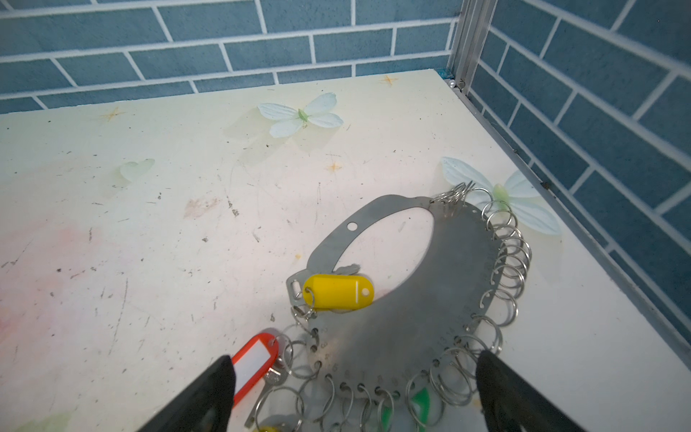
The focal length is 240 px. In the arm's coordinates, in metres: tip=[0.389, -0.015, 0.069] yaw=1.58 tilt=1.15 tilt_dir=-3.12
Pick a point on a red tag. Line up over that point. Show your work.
Red tag: at (250, 363)
Where the gripper would land: (352, 388)
Gap right in the image ≈ -0.034 m
Gap up in the image ≈ -0.002 m
Image right, in the arm's axes = (cos(yaw), sin(yaw)) = (cos(1.58), sin(1.58)) = (-0.009, 1.000)
Image up, in the arm's axes = (-sin(yaw), cos(yaw)) = (-1.000, -0.009)
Move = gap right · image right + gap up · image up = -0.034 · (-0.009, 1.000) + (-0.002) · (-1.000, -0.009) = (0.002, -0.034) m
New position = tip + move = (0.389, -0.015) + (0.002, -0.034) = (0.391, -0.049) m
Distance to move = √(0.002² + (-0.034)²) = 0.034 m
Lined up to begin with (within 0.02 m)? 0.034 ≥ 0.02, so no
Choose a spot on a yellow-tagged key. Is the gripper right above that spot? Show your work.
Yellow-tagged key: at (339, 291)
Where the gripper would land: (352, 388)
Gap right in the image ≈ -0.009 m
Gap up in the image ≈ 0.052 m
Image right, in the arm's axes = (cos(yaw), sin(yaw)) = (cos(1.58), sin(1.58)) = (-0.009, 1.000)
Image up, in the arm's axes = (-sin(yaw), cos(yaw)) = (-1.000, -0.009)
Move = gap right · image right + gap up · image up = -0.009 · (-0.009, 1.000) + 0.052 · (-1.000, -0.009) = (-0.052, -0.009) m
New position = tip + move = (0.389, -0.015) + (-0.052, -0.009) = (0.337, -0.024) m
Distance to move = √((-0.052)² + (-0.009)²) = 0.053 m
Lined up (within 0.02 m)? 0.053 ≥ 0.02, so no
